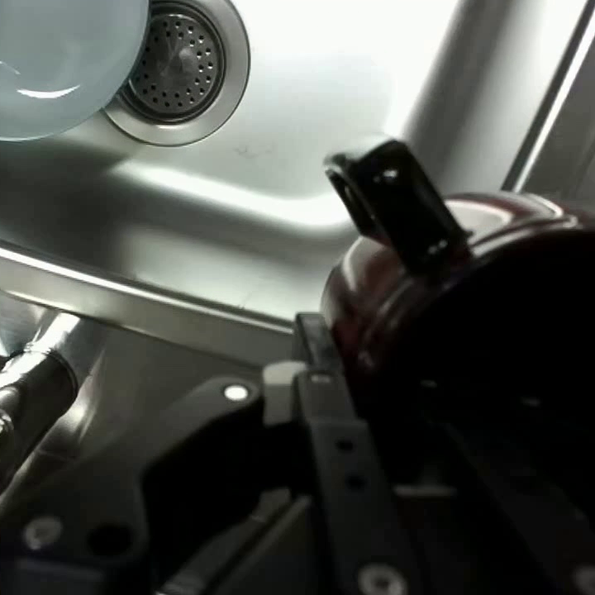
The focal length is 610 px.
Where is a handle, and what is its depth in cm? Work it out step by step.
Pixel: (398, 202)
Edges: (360, 154), (440, 272)
Size in the image = √((440 − 360)² + (272 − 154)²) = 143 px
True size ≈ 3.2 cm
Depth = focal length × true size ÷ size in the image = 610 × 3.2 ÷ 143 = 13.7 cm
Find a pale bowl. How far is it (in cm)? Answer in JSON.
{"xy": [14, 66], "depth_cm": 43.0}
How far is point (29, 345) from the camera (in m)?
0.364
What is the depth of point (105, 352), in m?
0.366
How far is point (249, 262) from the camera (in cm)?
45.2
